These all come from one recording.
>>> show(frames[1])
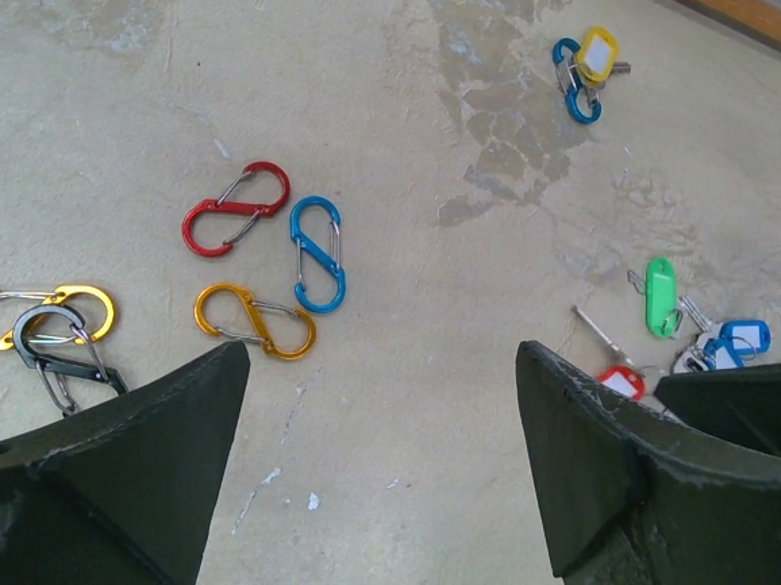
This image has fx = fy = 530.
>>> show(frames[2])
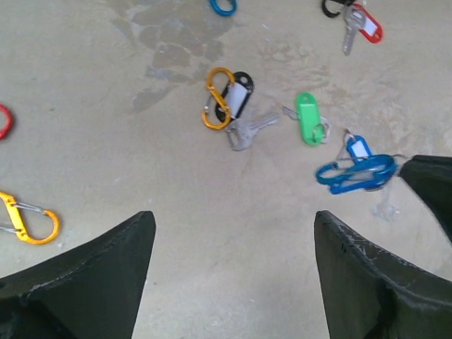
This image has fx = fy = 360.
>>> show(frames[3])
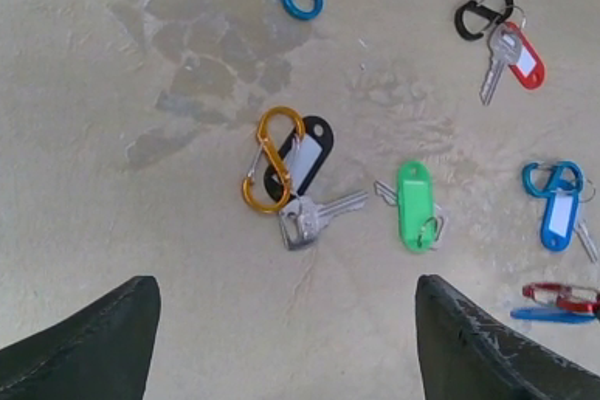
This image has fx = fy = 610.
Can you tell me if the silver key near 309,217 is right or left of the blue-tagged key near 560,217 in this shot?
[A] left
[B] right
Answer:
A
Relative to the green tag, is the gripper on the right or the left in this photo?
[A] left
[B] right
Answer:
A
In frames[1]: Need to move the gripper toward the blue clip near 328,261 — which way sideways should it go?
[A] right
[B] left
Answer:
B
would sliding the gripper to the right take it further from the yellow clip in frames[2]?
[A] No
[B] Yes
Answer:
B
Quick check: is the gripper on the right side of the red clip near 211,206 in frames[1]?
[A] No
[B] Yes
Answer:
B
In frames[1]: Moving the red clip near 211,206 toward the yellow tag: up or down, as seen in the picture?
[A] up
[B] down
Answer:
A
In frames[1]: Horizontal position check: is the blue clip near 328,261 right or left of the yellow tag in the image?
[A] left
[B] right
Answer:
A
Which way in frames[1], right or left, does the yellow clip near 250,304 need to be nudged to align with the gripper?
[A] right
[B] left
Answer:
A
